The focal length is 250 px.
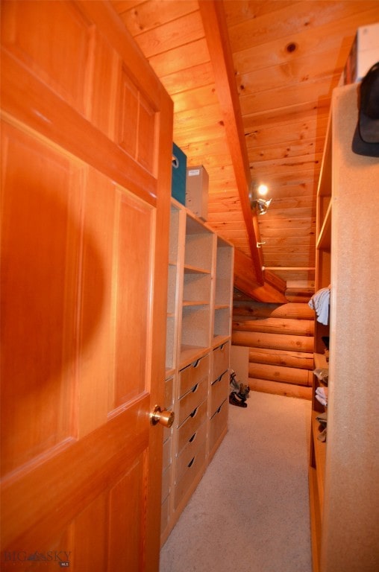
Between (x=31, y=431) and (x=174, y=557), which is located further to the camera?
(x=174, y=557)

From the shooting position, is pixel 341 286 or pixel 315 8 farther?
pixel 315 8

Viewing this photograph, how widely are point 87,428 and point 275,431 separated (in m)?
2.86

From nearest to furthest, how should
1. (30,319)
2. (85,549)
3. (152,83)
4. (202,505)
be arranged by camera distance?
(30,319)
(85,549)
(152,83)
(202,505)

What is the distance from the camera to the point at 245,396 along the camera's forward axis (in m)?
3.61

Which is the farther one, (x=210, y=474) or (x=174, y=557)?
(x=210, y=474)

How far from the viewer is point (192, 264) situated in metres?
2.16

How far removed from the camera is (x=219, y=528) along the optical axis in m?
1.61

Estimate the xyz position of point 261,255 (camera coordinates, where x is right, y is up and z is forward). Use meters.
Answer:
(0.91, 0.39, 3.14)

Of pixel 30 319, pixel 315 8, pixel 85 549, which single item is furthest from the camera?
pixel 315 8

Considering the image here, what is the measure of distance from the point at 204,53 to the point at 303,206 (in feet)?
5.54

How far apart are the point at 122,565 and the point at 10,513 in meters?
0.56

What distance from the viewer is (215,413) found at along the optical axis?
7.79ft

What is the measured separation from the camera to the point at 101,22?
66cm

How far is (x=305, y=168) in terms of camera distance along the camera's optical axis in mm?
2275

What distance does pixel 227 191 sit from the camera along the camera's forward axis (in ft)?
7.87

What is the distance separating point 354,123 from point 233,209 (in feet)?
5.28

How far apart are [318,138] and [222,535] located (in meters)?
2.96

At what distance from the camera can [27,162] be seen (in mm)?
492

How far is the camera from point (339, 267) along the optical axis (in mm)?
941

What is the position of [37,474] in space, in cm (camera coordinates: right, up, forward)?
(-31, -39, 51)

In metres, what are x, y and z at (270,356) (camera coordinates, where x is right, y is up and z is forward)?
(1.32, -1.15, 4.05)

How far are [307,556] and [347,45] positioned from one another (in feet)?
9.86
